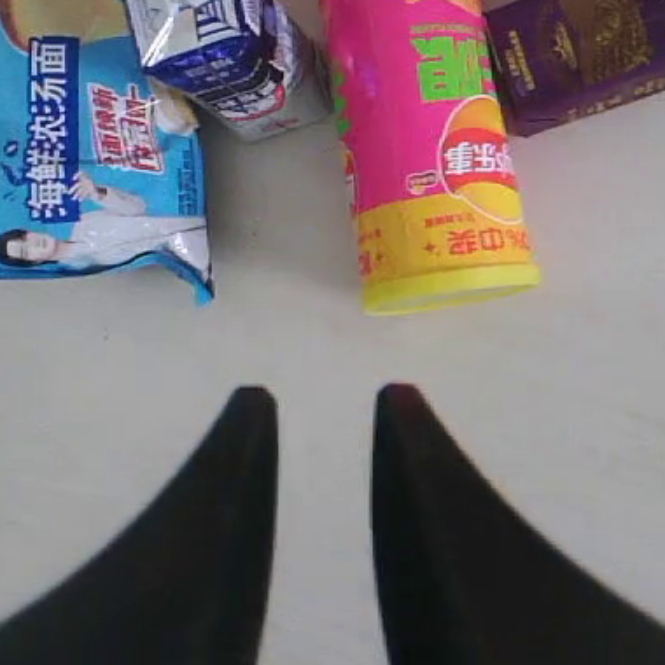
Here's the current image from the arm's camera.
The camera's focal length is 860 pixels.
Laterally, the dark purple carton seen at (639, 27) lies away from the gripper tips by 12.4 cm to the right.
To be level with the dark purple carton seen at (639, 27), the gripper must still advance 23.7 cm.
